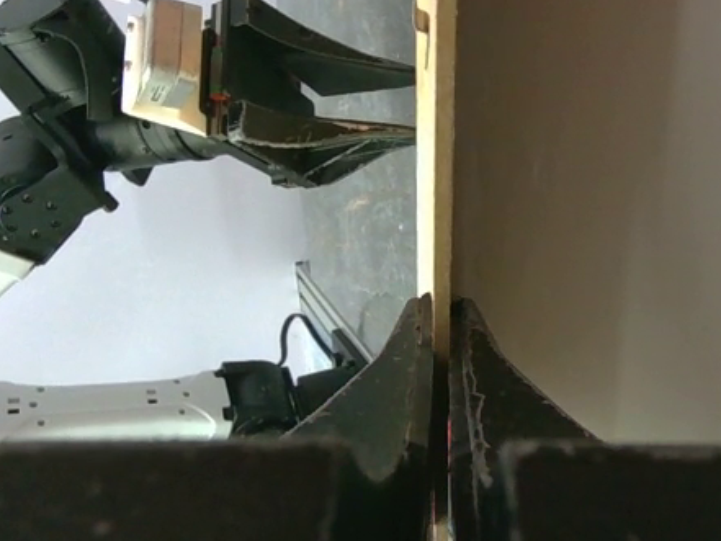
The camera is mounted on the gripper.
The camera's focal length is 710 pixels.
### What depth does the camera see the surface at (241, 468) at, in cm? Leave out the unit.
3.5

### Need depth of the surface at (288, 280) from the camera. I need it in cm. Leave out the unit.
102.9

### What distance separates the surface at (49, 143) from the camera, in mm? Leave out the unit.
422

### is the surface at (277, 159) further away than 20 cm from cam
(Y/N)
Y.

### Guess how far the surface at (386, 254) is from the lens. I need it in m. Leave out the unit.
0.598

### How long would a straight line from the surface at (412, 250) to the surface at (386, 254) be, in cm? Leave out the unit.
6.6

